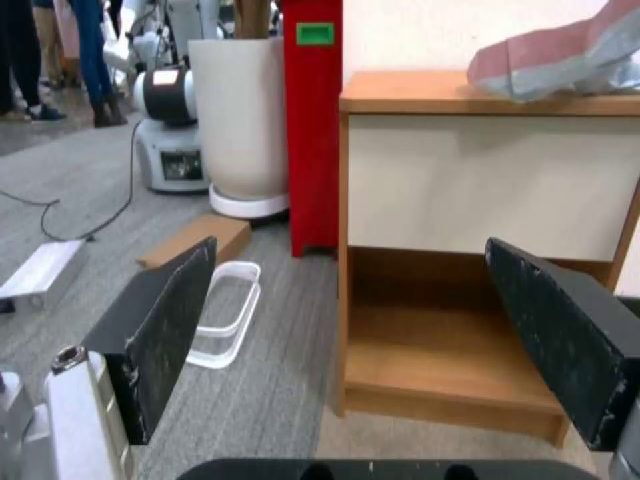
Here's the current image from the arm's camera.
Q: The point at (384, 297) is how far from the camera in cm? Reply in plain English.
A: From where the picture was taken, the point at (384, 297) is about 75.7 centimetres away.
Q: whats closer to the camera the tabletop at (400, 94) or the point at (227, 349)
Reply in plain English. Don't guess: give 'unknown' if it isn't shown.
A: In the comparison between the tabletop at (400, 94) and the point at (227, 349), the closer to the camera is the tabletop at (400, 94).
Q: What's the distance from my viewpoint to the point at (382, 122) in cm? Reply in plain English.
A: The estimated depth of the point at (382, 122) from the camera is 41.4 centimetres.
